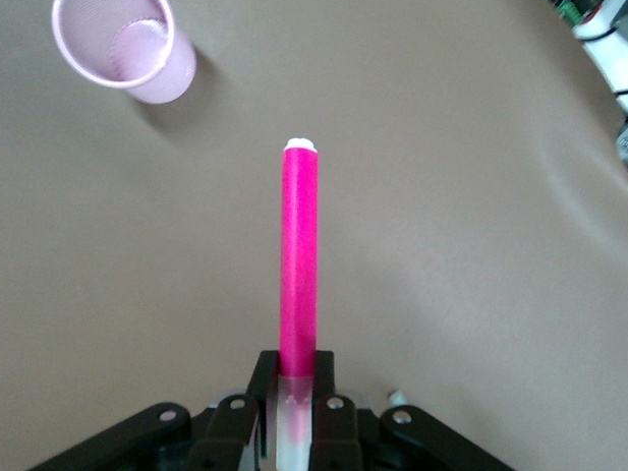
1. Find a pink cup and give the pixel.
<119, 44>
